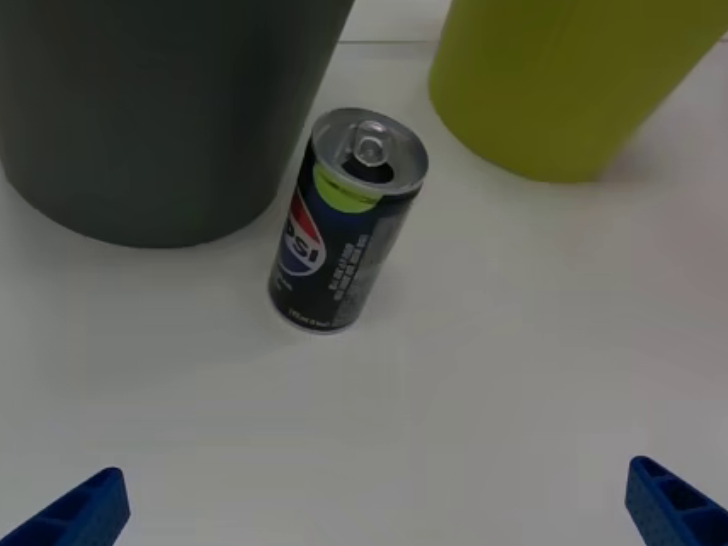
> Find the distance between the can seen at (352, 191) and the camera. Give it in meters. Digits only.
0.272
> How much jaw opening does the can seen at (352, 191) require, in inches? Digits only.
1.9
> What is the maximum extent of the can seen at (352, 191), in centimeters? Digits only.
11.2
